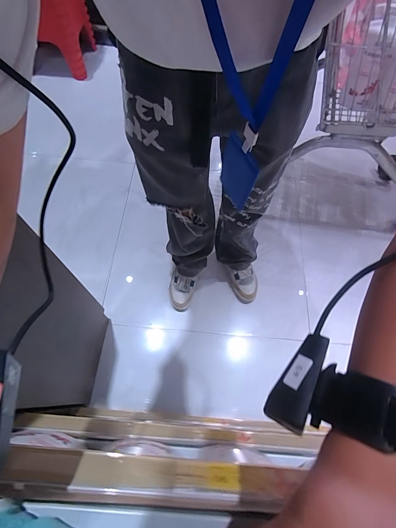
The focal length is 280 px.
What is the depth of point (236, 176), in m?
0.388
